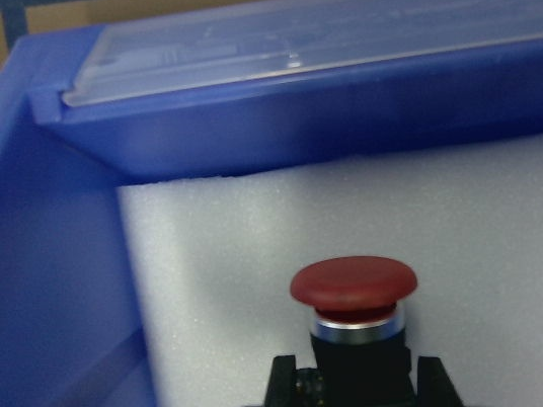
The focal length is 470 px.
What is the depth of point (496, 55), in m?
0.142
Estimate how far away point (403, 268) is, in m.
0.167
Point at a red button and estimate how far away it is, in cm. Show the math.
Position in the image: (345, 283)
Edges: (291, 283), (416, 283)
Size in pixels = 416 - 291 = 125 px
Actual size ≈ 4.4 cm
Distance = focal length · actual size / size in pixels = 470 · 4.4 / 125 = 16.5 cm
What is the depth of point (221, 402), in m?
0.198
